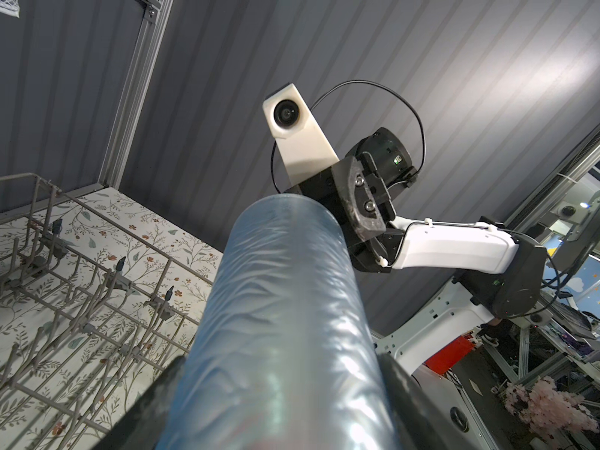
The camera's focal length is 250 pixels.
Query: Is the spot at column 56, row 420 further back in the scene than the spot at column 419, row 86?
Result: No.
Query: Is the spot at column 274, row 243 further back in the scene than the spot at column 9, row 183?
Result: No.
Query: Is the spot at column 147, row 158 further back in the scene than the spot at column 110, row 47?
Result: Yes.
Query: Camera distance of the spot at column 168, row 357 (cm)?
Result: 40.9 centimetres.
